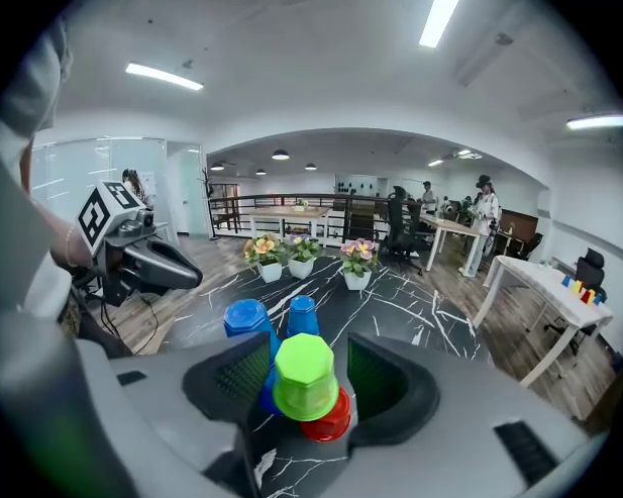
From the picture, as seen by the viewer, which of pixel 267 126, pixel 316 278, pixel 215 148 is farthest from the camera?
pixel 215 148

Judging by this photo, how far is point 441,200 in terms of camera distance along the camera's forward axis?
3.71 meters

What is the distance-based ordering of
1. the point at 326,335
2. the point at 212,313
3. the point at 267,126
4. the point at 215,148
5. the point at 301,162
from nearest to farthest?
1. the point at 326,335
2. the point at 212,313
3. the point at 267,126
4. the point at 215,148
5. the point at 301,162

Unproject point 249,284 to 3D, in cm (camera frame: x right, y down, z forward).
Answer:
(-20.3, 11.5, 47.4)

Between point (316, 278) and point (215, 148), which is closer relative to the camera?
point (316, 278)

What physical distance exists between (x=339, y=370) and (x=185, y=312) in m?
0.41

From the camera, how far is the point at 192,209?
10.140 feet

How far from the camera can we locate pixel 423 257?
2.41m

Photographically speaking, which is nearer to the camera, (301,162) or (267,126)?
(267,126)

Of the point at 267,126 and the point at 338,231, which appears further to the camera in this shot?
the point at 338,231

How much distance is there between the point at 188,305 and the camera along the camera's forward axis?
353 millimetres

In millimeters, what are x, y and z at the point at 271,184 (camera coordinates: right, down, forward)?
(-1252, -2024, 4511)

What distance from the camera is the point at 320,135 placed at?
3279 mm

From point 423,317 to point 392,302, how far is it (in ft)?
0.31

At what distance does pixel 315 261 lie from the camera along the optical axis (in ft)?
2.13

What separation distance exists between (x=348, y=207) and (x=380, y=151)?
7.194 feet

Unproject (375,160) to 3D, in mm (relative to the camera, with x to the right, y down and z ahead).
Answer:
(1747, -2468, 3751)

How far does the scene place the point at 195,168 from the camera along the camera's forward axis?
8.731 feet

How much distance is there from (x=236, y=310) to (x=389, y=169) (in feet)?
15.98

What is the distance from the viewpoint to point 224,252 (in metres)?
2.72

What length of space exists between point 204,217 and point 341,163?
3.78m

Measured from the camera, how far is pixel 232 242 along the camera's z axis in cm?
318.5

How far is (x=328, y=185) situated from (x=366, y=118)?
2.35m
